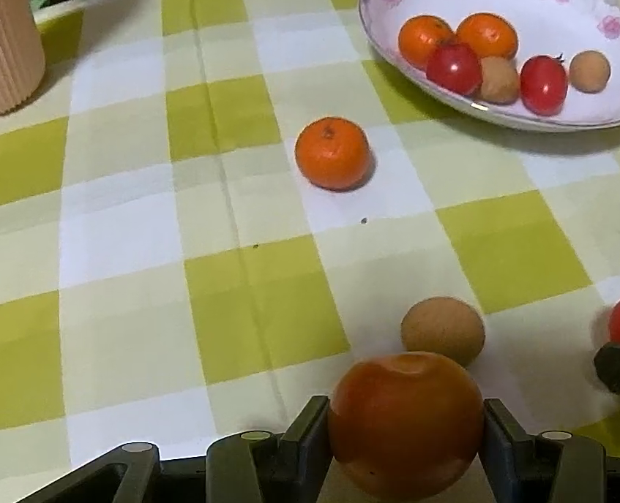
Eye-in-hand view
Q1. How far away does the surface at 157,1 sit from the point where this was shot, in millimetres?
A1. approximately 336 mm

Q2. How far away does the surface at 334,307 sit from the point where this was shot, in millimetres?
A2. approximately 210 mm

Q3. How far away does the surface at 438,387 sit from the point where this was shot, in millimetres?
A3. approximately 123 mm

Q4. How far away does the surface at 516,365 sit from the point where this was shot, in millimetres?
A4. approximately 195 mm

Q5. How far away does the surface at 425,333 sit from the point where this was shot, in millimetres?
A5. approximately 184 mm

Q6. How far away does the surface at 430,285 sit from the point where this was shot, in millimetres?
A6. approximately 216 mm

